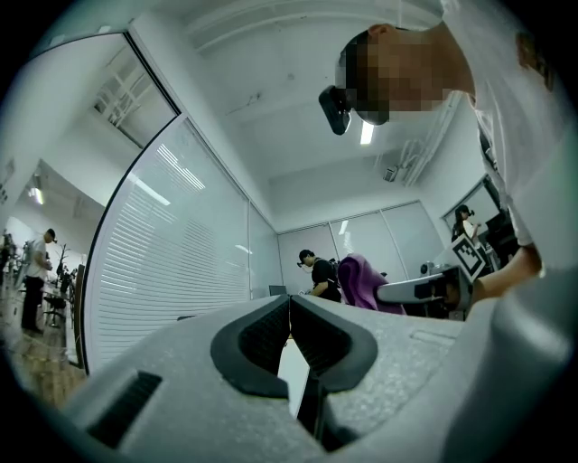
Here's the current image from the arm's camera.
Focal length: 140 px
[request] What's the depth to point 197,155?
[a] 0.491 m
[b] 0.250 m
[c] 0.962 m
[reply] c
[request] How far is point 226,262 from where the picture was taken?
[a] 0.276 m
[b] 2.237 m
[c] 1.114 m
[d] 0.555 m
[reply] c
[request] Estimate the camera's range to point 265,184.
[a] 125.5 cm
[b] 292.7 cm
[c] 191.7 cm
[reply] b
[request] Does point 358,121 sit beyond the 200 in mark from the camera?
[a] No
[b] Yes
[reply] a
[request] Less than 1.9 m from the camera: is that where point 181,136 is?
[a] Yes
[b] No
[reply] a
